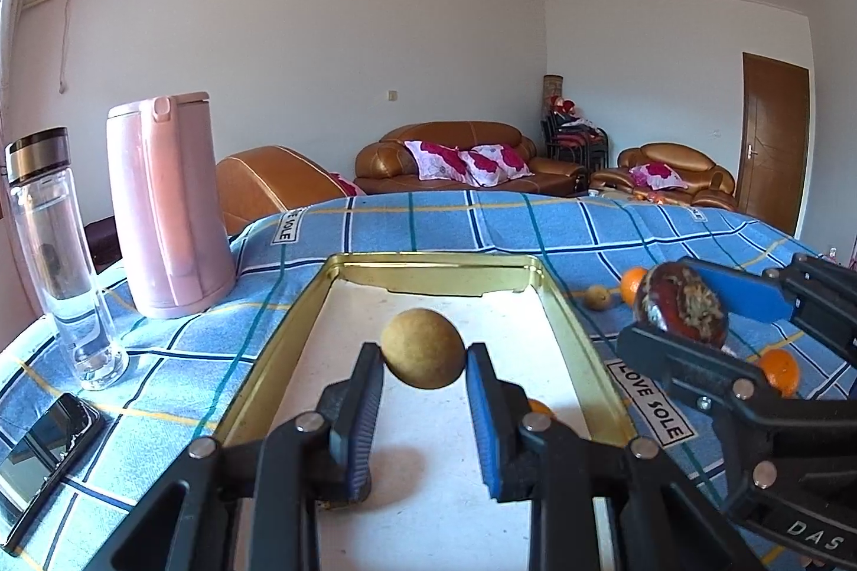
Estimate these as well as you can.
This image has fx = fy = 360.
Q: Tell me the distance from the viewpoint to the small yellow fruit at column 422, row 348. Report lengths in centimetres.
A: Close to 10.9 cm.
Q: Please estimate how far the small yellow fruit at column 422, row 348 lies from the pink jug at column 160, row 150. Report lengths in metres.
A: Looks like 0.262 m.
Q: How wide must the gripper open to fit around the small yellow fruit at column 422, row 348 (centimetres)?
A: I'd estimate 2.5 cm.
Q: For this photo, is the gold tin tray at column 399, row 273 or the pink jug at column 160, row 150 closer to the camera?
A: Closer: the pink jug
